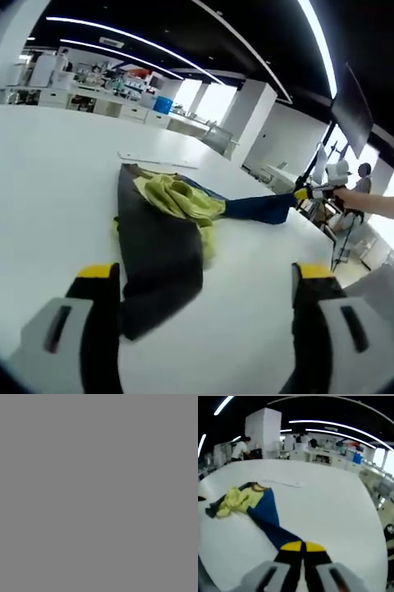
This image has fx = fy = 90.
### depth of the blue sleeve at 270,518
0.9 ft

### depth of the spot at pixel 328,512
1.0 ft

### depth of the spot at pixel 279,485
1.6 ft

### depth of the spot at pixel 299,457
7.4 ft

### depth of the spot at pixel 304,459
7.9 ft

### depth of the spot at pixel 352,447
15.1 ft

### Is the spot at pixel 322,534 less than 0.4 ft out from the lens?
no

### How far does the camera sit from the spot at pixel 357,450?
11.6 ft

